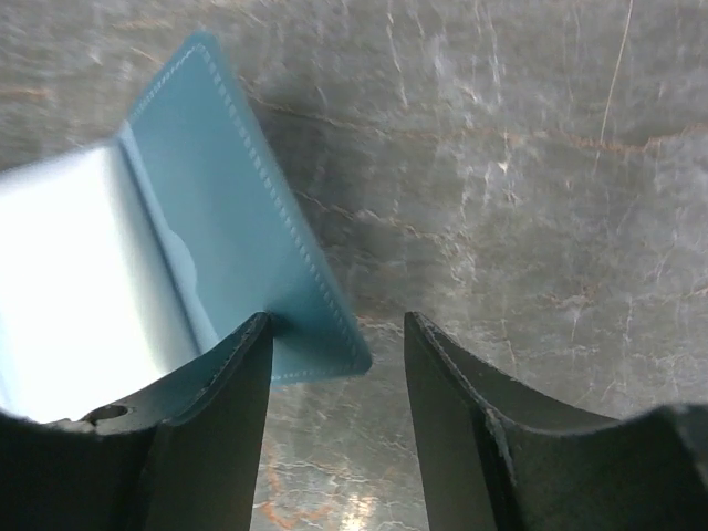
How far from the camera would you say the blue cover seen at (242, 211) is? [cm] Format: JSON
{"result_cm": 14}
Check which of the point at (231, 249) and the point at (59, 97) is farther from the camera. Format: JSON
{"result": "point at (59, 97)"}
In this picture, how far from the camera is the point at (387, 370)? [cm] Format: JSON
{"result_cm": 18}
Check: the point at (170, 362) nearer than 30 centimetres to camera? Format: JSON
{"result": true}
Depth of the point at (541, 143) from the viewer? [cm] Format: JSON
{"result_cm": 18}
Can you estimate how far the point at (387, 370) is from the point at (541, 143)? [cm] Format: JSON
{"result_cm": 10}
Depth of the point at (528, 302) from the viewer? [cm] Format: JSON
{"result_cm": 18}
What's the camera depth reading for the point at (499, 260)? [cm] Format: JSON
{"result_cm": 18}
